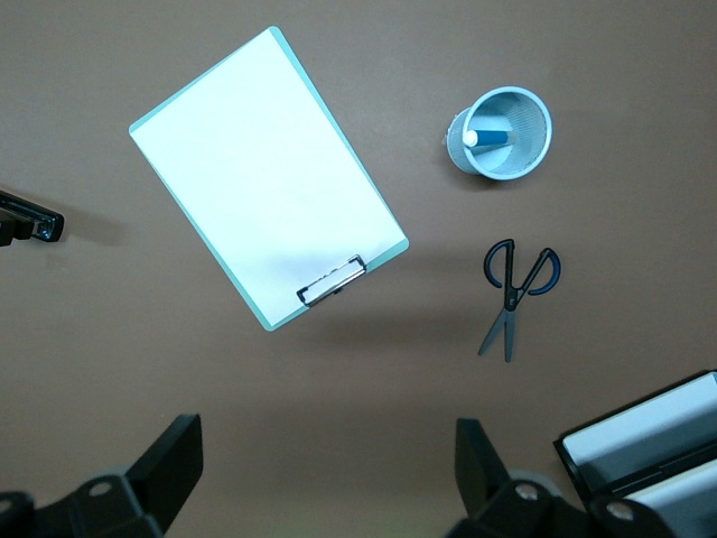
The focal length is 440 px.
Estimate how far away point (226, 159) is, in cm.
53.3
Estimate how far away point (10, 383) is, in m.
0.597
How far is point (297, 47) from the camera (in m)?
0.509
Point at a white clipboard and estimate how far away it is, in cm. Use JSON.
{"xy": [248, 148], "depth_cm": 53.0}
